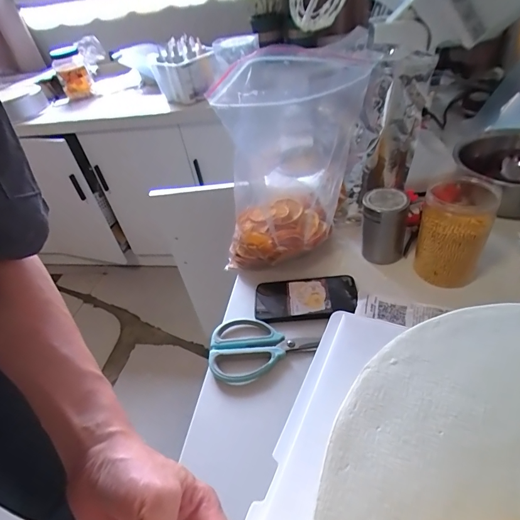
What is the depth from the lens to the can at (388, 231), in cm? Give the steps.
Edge pixels: (385, 187), (384, 264)
True span parallel to the image plane ~ 11.9 cm
Span in pixels = sqrt((385 - 384)**2 + (264 - 187)**2) = 77 px
Focal length ~ 360 px
Distance from the camera = focal length * true span / span in pixels = 360 * 11.9 / 77 = 55.6 cm
